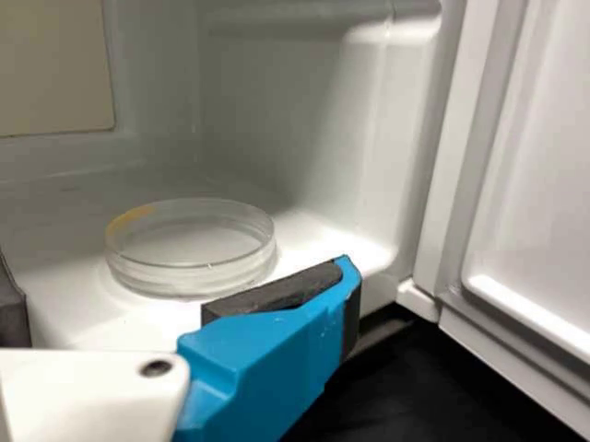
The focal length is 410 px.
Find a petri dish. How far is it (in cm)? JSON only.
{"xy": [185, 248], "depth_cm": 26.1}
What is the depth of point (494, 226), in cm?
20.2
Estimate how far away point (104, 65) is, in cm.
36.2
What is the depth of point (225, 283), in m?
0.215
